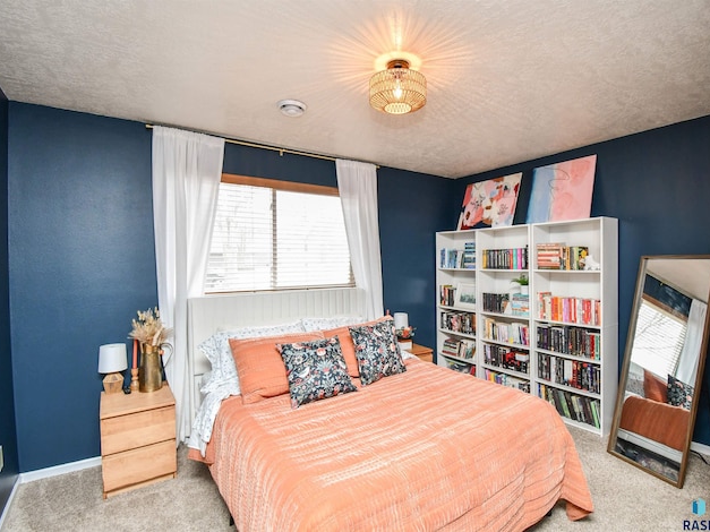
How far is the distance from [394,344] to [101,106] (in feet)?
8.85

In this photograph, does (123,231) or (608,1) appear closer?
(608,1)

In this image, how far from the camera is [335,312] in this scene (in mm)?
3681

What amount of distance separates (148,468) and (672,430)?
11.8 feet

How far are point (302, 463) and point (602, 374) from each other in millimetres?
2808

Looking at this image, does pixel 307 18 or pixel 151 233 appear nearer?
pixel 307 18

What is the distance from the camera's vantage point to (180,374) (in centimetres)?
303

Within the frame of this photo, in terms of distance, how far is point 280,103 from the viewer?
257 centimetres

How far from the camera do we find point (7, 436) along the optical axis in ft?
7.68

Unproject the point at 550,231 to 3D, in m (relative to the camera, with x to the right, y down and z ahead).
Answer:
(1.97, -0.35, 3.84)

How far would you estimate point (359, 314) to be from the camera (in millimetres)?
3848

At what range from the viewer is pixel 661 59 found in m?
2.02

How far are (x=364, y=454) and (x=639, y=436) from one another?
2411 millimetres

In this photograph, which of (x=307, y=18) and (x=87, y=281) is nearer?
(x=307, y=18)

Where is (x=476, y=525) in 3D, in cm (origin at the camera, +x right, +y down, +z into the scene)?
(53, 114, 167)

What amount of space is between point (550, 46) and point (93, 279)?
128 inches

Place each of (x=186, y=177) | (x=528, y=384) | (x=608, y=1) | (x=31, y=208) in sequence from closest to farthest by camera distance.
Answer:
(x=608, y=1) < (x=31, y=208) < (x=186, y=177) < (x=528, y=384)

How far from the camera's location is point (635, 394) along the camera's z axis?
2984 millimetres

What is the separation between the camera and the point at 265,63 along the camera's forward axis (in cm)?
207

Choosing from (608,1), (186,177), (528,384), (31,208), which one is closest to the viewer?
(608,1)

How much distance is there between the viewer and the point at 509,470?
1.84 m

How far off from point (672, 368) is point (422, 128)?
259cm

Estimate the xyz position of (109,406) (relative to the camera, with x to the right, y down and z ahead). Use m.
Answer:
(-1.58, 0.90, 2.45)
